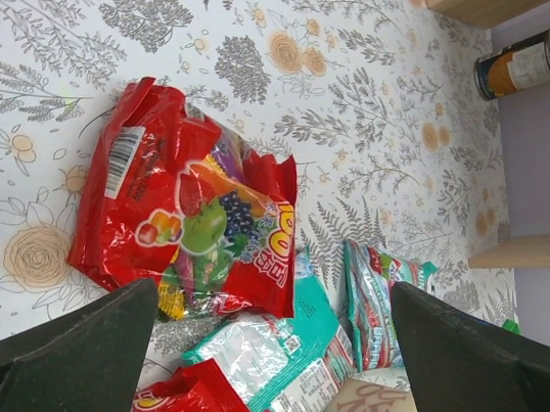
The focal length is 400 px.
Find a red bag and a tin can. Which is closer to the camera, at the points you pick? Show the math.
Red bag: at (165, 217), depth ≈ 24.3 cm
Tin can: at (533, 62), depth ≈ 58.9 cm
Depths: 24.3 < 58.9
Answer: red bag
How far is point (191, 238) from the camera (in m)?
0.257
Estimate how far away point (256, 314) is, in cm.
32.3
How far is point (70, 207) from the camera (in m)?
0.262
